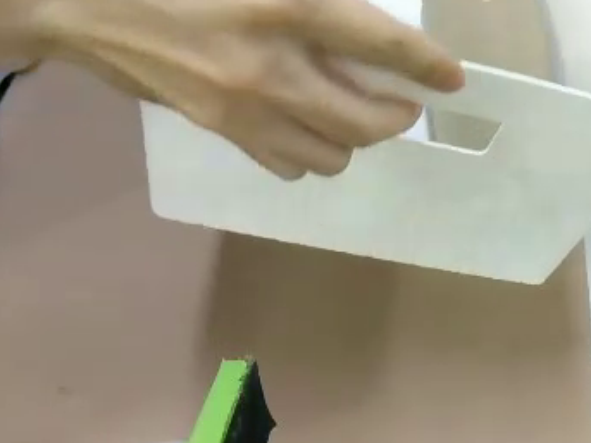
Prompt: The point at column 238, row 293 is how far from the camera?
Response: Approx. 0.498 m.

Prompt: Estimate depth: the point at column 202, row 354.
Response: Approx. 0.471 m.

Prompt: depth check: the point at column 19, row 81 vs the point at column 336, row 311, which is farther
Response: The point at column 19, row 81.

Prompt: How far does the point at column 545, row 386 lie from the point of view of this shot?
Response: Approx. 0.440 m.

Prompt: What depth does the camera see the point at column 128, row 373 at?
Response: Approx. 0.464 m.

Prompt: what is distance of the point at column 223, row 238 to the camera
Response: Approx. 0.526 m.

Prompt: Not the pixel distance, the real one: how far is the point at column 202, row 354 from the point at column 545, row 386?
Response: Approx. 0.264 m.

